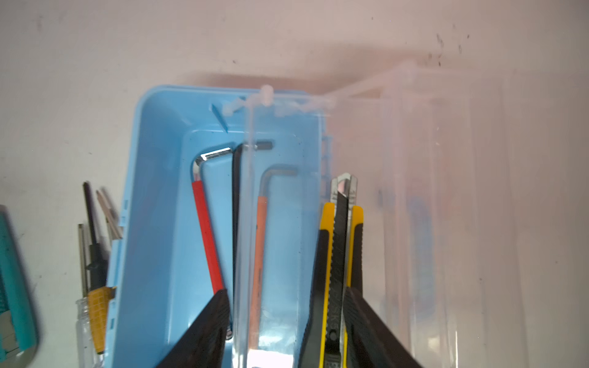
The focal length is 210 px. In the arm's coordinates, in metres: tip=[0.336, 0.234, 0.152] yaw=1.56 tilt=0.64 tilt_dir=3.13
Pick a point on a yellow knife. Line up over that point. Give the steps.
Yellow knife: at (338, 255)
Going straight down, the gripper lands at: (281, 254)
Offset right in the image ≈ 0.039 m
Offset up in the image ≈ 0.011 m
Image right, in the arm's axes = (cos(yaw), sin(yaw)) = (cos(1.56), sin(1.56)) = (0.011, 1.000)
Image up, in the arm's axes = (-sin(yaw), cos(yaw)) = (-1.000, 0.011)
Move = offset right · image right + offset up · image up = 0.039 · (0.011, 1.000) + 0.011 · (-1.000, 0.011) = (-0.011, 0.039) m
Goal = tip + move = (0.336, 0.234) + (-0.011, 0.039) = (0.325, 0.273) m
Distance to move = √((-0.011)² + 0.039²) = 0.041 m
Already lined up (within 0.02 m)? 0.041 ≥ 0.02, so no
